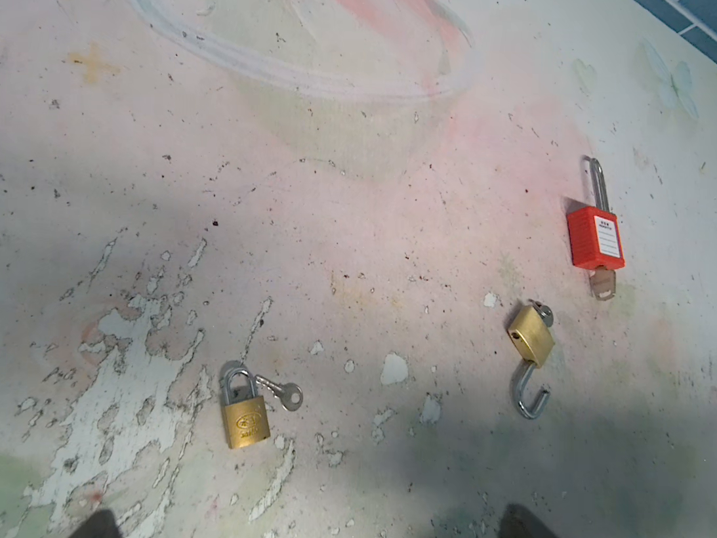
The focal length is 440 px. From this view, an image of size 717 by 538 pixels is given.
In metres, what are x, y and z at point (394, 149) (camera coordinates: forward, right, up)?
(0.317, 0.023, 0.077)

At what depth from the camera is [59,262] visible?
0.188m

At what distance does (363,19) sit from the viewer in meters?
0.329

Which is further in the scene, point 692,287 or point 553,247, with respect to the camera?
point 692,287

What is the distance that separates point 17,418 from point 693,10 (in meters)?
0.842

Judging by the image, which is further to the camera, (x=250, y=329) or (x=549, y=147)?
(x=549, y=147)

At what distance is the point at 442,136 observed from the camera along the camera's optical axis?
0.348 m

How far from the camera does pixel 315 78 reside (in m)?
0.293

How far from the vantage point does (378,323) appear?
0.277m

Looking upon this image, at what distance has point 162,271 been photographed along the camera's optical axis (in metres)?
0.212

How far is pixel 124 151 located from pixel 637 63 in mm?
579

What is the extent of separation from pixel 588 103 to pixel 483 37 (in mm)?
143

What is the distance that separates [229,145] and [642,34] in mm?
562

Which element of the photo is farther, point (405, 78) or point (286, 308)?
point (405, 78)

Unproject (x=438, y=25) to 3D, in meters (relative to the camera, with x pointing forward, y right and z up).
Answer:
(0.375, 0.063, 0.187)

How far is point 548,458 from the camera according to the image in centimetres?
33.3

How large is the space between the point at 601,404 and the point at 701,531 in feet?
0.498

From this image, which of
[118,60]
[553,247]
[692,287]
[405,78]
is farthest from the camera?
[692,287]

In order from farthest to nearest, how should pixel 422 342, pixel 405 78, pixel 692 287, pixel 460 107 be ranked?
pixel 692 287, pixel 460 107, pixel 405 78, pixel 422 342

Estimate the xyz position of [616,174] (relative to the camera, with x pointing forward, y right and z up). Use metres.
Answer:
(0.474, 0.251, 0.086)

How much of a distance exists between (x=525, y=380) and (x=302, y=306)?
0.175 metres

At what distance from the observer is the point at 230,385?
0.218 metres

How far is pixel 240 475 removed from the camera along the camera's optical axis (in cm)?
21.2
